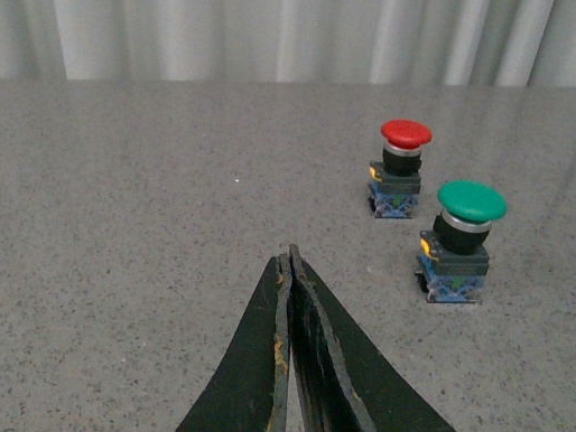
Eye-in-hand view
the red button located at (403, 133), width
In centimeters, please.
3.6 cm
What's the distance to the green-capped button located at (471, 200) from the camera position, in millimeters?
262 mm
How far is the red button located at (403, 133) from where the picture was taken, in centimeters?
34.2 cm
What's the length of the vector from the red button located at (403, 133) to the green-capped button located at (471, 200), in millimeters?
93 mm
